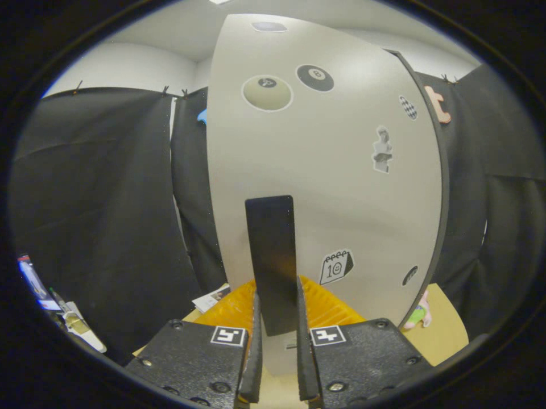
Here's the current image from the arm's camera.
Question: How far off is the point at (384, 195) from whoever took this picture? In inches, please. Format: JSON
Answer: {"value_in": 7.5}

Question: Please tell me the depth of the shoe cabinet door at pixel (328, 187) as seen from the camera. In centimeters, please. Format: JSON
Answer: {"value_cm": 17.0}

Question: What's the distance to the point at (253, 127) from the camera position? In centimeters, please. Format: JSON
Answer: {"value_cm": 14.3}

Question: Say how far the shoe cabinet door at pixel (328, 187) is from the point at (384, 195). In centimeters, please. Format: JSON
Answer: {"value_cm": 8.4}

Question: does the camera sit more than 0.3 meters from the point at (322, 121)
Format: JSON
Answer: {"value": false}

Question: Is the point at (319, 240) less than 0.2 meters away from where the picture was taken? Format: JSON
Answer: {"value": true}

